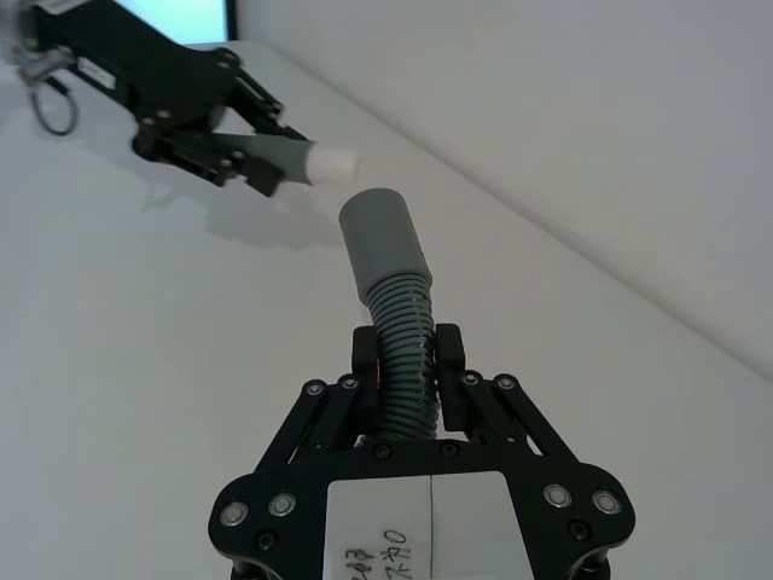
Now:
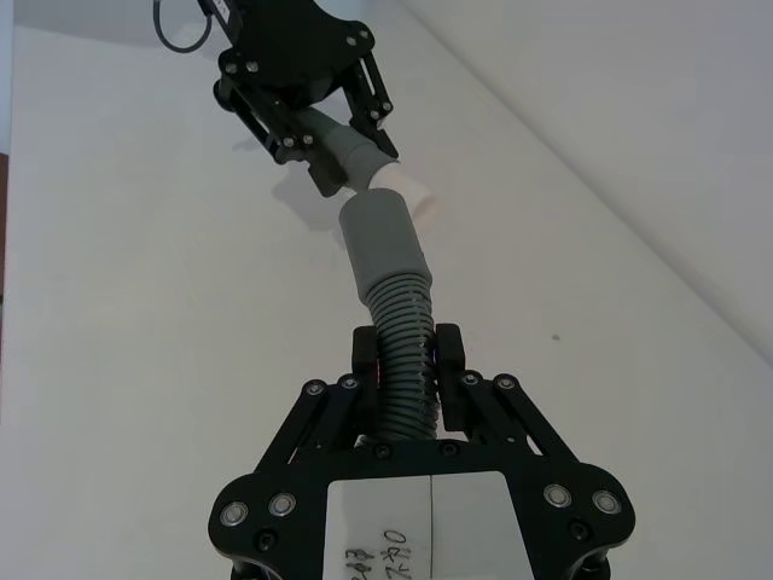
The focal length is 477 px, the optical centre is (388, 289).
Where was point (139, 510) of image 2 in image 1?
out of view
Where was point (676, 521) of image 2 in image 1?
hidden
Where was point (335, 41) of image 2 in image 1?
moved
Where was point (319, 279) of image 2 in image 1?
[165, 332]
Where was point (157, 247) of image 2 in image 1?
out of view
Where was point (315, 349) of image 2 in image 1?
[172, 408]
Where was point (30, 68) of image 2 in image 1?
out of view
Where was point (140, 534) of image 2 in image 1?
out of view
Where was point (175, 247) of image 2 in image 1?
out of view
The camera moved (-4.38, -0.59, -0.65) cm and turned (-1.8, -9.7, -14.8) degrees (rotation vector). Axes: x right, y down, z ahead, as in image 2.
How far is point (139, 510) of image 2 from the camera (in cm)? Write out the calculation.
In image 1: out of view, so can't triangulate
Depth by eye ≈ 23.0 cm
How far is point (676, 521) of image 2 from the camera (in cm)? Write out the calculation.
In image 1: hidden, so can't triangulate
Depth by eye ≈ 26.8 cm
